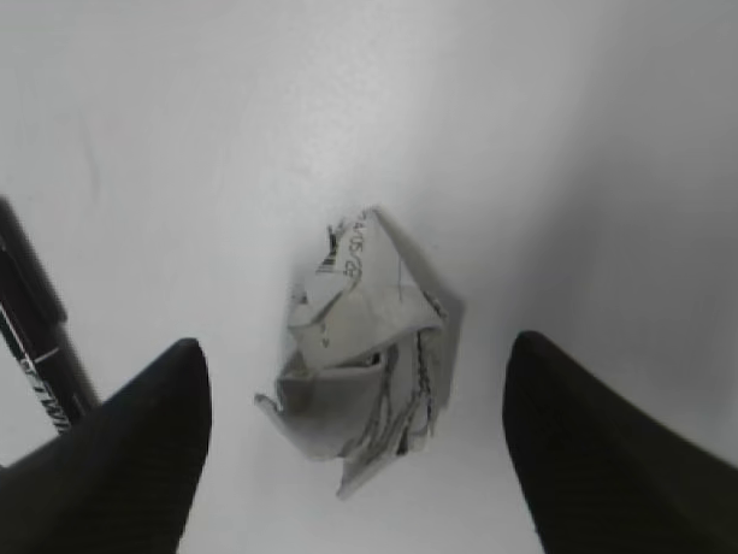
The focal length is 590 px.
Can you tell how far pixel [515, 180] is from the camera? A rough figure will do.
~14 cm.

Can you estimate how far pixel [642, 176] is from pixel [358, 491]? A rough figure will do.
~11 cm.

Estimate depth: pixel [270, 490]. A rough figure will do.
~17 cm.

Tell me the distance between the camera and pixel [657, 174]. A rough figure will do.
~13 cm.

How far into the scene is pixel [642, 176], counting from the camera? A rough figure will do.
~13 cm.

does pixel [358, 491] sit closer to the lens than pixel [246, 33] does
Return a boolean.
False

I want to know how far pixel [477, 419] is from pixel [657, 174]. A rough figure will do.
~7 cm.

